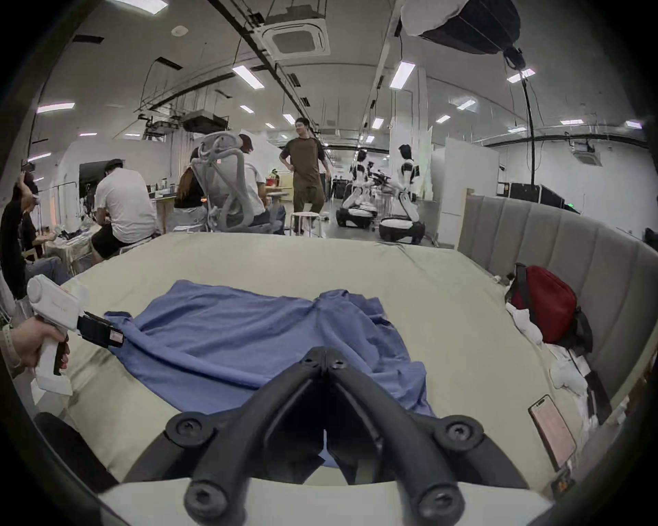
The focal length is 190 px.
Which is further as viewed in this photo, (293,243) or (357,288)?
(293,243)

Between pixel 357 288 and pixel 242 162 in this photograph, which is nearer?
pixel 357 288

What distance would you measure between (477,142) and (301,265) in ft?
28.360

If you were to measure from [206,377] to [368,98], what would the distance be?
315.38 inches

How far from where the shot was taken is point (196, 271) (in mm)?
593

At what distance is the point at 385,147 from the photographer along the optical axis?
6.545 meters

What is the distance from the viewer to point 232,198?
118.7cm

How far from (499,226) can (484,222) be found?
0.380ft

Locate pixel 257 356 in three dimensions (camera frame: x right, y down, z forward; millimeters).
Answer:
(-124, 161, 299)

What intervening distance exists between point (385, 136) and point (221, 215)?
752.9cm

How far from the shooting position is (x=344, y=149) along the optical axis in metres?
6.935

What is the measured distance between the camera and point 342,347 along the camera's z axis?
31.5 cm

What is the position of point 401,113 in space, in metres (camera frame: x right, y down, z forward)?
(2.128, -4.427, 4.399)

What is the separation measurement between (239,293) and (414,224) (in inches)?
108.68

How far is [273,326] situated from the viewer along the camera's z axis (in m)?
0.371

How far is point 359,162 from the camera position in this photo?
3364mm

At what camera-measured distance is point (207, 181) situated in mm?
1130

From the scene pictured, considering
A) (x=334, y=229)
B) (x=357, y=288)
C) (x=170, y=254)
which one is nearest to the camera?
(x=357, y=288)

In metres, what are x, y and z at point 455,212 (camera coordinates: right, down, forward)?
(1.962, -0.787, 2.546)

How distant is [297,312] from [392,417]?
1.247ft

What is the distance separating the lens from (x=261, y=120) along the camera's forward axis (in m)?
6.163

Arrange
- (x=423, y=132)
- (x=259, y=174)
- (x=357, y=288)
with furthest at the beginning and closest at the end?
1. (x=423, y=132)
2. (x=259, y=174)
3. (x=357, y=288)

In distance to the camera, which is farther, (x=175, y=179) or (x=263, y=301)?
(x=175, y=179)
